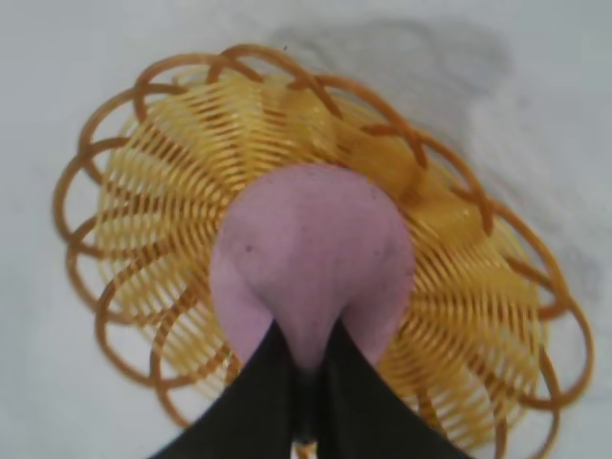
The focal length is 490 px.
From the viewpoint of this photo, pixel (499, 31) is 17 cm away.
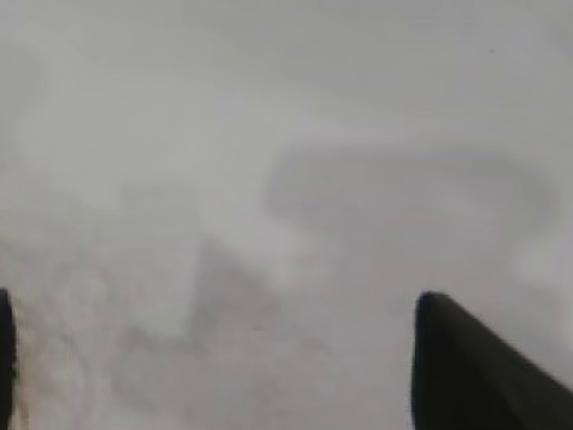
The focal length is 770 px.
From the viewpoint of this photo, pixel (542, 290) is 26 cm away.
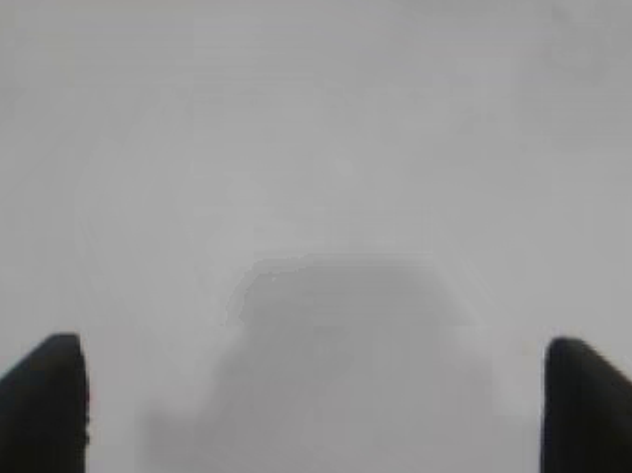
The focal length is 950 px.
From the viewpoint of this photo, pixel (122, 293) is 41 cm away.
